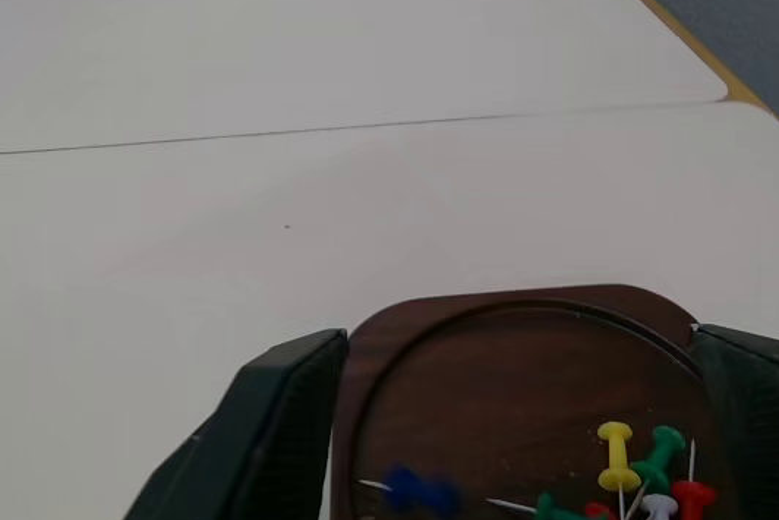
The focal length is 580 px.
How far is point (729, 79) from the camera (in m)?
0.30
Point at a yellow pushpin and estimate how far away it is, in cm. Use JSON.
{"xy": [617, 478], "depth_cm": 15.0}
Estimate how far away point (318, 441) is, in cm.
8.3
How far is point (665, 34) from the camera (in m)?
0.33
